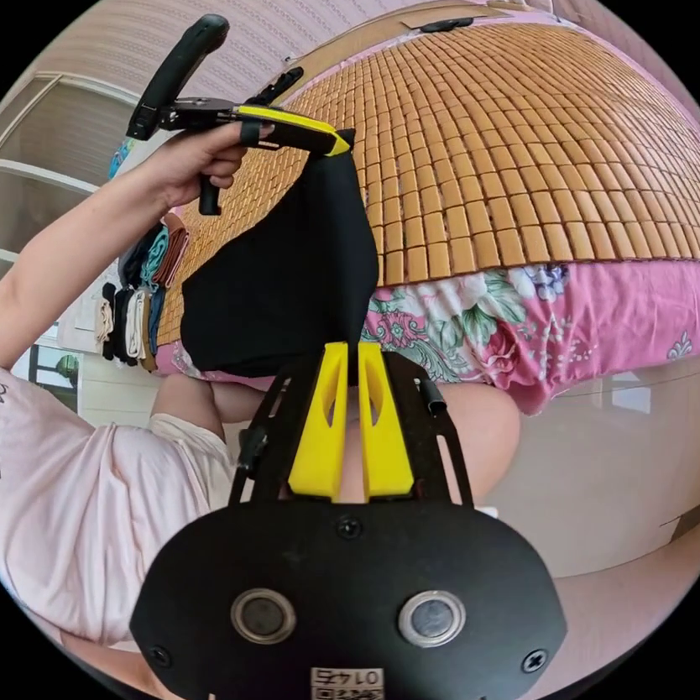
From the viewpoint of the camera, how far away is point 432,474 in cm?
6.0

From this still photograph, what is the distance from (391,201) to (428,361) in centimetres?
18.2

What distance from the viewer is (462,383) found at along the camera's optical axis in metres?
0.209

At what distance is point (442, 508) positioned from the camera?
0.155 feet

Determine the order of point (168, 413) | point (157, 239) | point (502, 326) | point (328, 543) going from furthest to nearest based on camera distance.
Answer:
point (157, 239), point (168, 413), point (502, 326), point (328, 543)

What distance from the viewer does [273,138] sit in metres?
0.135

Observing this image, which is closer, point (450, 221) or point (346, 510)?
point (346, 510)

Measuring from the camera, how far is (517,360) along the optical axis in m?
0.172

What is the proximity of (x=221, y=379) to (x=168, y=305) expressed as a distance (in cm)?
44.3

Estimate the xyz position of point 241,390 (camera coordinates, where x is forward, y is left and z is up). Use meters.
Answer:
(0.618, 0.307, -0.115)

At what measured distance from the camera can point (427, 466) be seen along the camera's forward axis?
0.205 ft

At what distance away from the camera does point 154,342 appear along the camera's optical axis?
2.325 feet

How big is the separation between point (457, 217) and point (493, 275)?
6.8cm

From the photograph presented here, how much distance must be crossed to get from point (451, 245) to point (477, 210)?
0.047 metres

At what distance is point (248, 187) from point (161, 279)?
0.486 meters

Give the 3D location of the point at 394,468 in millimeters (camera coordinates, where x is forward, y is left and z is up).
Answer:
(63, -13, -35)

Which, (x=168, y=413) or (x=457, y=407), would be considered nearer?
(x=457, y=407)

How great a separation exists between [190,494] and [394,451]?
0.336 m

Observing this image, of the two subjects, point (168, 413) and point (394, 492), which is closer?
point (394, 492)

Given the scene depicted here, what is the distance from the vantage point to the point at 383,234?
0.234m

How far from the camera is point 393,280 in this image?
0.220 meters

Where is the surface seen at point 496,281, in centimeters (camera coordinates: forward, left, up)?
(17.2, -12.4, 5.8)

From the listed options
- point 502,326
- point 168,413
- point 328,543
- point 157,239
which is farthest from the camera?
point 157,239
